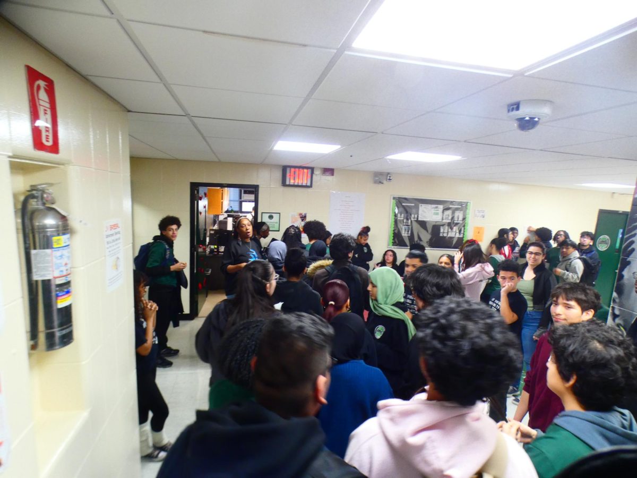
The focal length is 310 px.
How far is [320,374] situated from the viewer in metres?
0.80

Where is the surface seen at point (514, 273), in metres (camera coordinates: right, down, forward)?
(1.56, 0.27, 2.48)

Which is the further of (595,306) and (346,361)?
(595,306)

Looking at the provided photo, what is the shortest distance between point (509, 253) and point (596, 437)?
4.73 metres

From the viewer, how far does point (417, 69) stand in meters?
1.16

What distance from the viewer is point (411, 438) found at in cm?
70

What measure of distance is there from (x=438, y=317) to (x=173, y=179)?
4437 mm

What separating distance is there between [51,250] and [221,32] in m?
0.91

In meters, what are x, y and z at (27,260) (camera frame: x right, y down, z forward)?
(-0.97, 0.07, 1.04)

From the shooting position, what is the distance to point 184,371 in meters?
3.26

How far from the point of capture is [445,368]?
2.47ft

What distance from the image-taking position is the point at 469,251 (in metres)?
3.11

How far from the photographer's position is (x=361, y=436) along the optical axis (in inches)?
32.0

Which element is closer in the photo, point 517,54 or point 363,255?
point 517,54

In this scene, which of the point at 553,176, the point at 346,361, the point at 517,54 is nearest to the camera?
the point at 517,54

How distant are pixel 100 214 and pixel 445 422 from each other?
158 centimetres

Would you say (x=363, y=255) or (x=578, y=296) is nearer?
(x=578, y=296)

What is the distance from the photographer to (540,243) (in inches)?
115

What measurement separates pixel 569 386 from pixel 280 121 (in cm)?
199

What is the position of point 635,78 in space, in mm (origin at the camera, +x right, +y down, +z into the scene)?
(1174, -595, 1158)

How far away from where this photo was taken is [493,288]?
12.1ft

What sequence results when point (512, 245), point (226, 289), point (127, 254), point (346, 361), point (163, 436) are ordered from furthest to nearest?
point (512, 245)
point (226, 289)
point (163, 436)
point (127, 254)
point (346, 361)

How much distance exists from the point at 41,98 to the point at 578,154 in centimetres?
362
